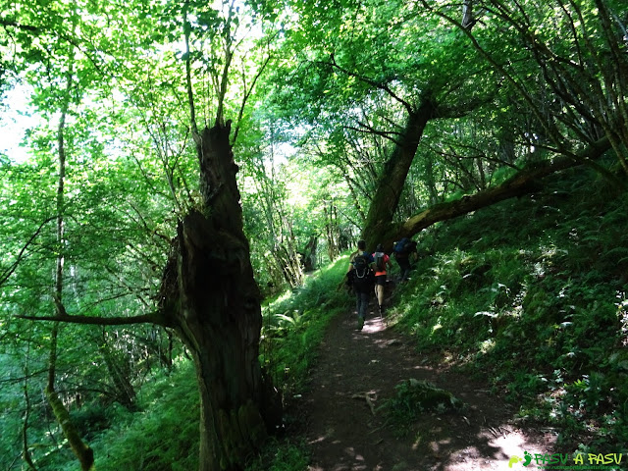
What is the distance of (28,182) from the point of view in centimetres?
856

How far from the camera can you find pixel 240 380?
4645 mm

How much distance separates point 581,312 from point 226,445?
5.14 m

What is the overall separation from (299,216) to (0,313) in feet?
67.7

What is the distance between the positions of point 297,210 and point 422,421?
2210cm

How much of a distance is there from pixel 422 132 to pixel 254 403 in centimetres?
1046

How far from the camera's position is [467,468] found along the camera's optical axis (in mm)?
3408

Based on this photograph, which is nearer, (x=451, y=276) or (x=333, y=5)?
(x=333, y=5)

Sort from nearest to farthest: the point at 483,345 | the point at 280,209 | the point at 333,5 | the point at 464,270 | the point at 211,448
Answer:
the point at 211,448
the point at 483,345
the point at 333,5
the point at 464,270
the point at 280,209

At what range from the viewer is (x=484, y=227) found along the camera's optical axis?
10312 millimetres

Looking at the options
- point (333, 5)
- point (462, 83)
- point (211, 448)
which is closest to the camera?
point (211, 448)

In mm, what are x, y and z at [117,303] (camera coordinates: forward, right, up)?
(14477, -8438, -2925)

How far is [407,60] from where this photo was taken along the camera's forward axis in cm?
955

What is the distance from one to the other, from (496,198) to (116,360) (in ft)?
47.0

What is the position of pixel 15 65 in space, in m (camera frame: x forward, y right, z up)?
(4.91, -4.34, 2.47)

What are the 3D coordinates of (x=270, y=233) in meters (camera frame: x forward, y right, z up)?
(16.27, -2.10, 0.12)

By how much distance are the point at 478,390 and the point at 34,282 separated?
878 cm

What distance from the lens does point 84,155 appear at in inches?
383

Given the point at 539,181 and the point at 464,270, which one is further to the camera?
the point at 539,181

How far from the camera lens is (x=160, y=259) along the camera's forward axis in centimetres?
1027

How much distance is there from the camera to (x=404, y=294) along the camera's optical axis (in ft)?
31.1

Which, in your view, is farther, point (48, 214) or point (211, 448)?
point (48, 214)

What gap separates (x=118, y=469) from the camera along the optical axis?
6902mm
